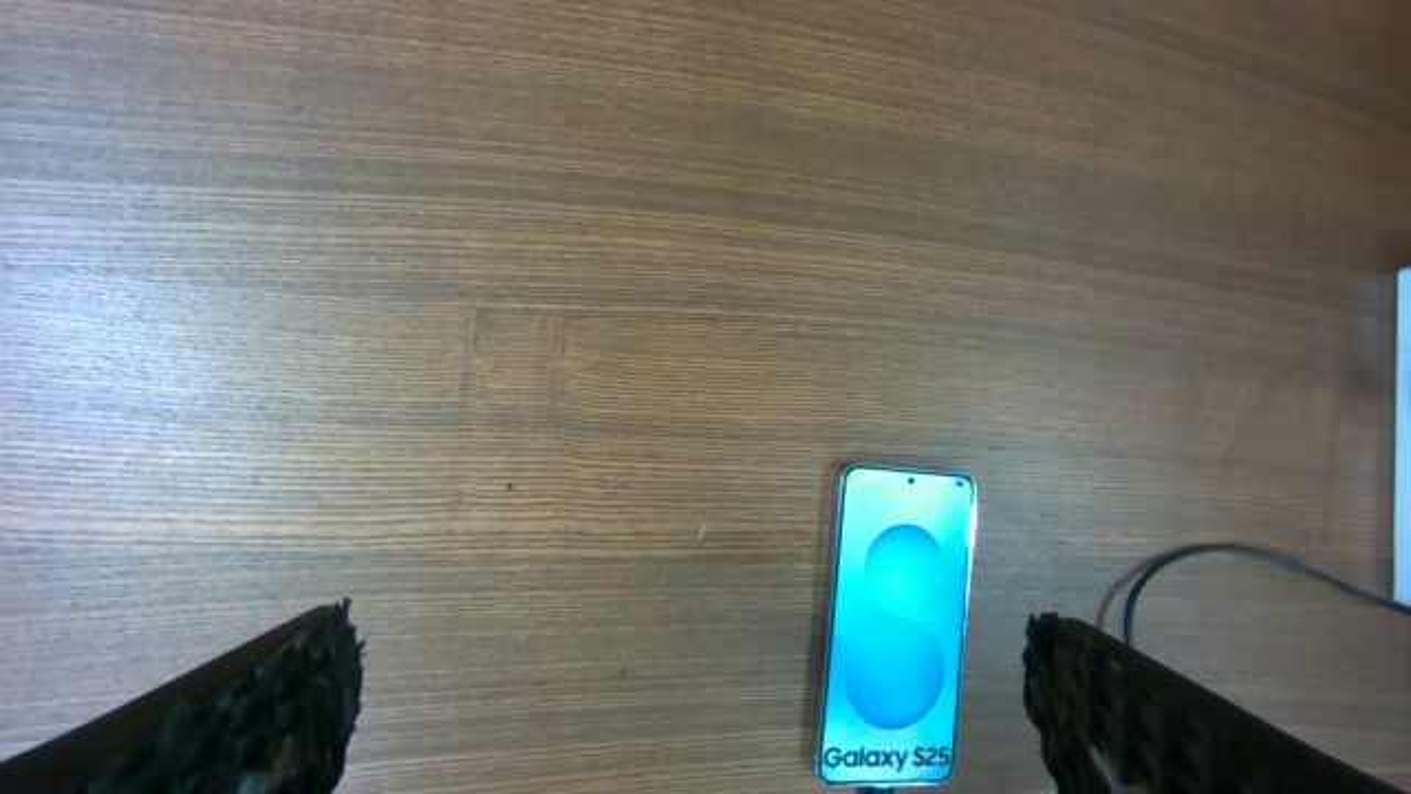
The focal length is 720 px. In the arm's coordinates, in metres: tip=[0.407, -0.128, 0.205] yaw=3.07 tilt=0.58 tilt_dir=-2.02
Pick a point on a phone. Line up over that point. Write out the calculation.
Phone: pixel (905, 539)
Spot straight below the gripper: (582, 515)
Error right in the image ~ 0.149 m
Error up in the image ~ -0.012 m
Image right, in the arm's axes = (cos(yaw), sin(yaw)) = (cos(3.07), sin(3.07)) = (-0.997, 0.072)
Image up, in the arm's axes = (-sin(yaw), cos(yaw)) = (-0.072, -0.997)
Move = error right * image right + error up * image up = 0.149 * (-0.997, 0.072) + (-0.012) * (-0.072, -0.997) = (-0.148, 0.023) m
Target = tip + move = (0.407, -0.128) + (-0.148, 0.023) = (0.259, -0.105) m
Length of the move = sqrt((-0.148)**2 + 0.023**2) = 0.150 m
Lined up before moving (within 0.02 m)? 0.150 >= 0.02, so no
